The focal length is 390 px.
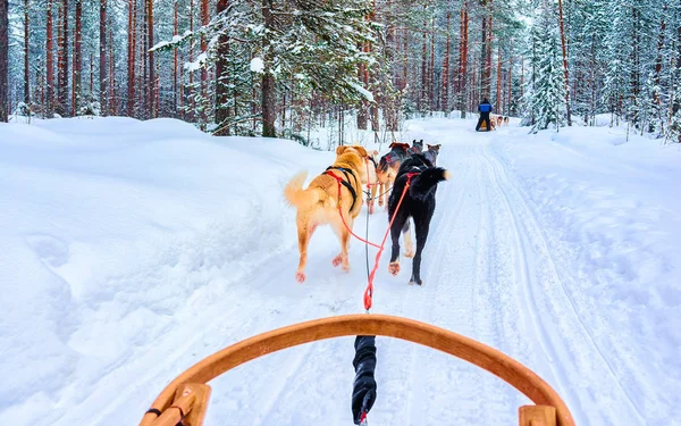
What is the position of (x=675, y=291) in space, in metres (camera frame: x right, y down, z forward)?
(2.68, 0.62, 3.13)

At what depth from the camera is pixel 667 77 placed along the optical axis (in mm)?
21391

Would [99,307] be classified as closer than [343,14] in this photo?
Yes

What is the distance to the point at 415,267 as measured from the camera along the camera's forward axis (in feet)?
13.4

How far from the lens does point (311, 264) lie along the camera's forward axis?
480 centimetres

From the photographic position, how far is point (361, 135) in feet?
53.2

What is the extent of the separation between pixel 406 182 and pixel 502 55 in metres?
47.1

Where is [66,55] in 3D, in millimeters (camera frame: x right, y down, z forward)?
(-14910, -8582, 21344)

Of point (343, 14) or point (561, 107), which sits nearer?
point (343, 14)

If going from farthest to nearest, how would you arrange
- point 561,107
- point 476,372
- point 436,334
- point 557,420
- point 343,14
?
point 561,107 > point 343,14 > point 476,372 > point 436,334 > point 557,420

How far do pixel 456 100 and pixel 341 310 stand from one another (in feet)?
126

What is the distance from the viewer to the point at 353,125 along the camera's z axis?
1970 centimetres

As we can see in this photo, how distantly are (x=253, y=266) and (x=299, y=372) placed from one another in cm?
217

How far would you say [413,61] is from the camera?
38031mm

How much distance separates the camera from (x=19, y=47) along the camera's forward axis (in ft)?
114

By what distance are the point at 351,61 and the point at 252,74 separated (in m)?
2.51

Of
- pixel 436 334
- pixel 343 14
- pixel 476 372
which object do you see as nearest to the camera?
pixel 436 334

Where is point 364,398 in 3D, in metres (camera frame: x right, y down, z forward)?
(0.11, 0.82, 1.73)

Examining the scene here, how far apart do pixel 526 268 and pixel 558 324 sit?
50.0 inches

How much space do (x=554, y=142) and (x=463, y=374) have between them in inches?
590

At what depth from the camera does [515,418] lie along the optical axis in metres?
2.12

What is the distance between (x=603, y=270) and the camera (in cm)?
399

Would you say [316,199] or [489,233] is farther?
[489,233]
